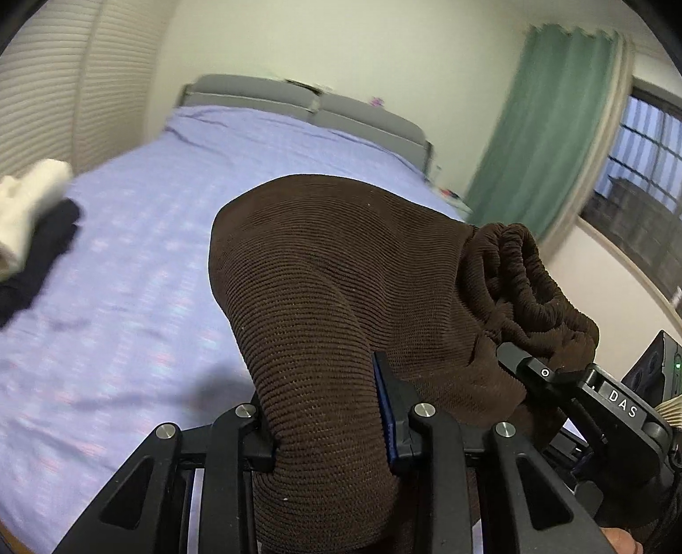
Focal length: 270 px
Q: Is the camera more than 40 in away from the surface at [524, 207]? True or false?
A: true
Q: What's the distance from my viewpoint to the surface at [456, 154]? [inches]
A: 80.8 in
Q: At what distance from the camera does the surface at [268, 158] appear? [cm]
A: 92.0 cm
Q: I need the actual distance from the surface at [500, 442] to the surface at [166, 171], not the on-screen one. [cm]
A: 84.1 cm
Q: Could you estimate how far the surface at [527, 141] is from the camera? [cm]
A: 149.1 cm
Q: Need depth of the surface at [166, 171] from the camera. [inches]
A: 24.1 in
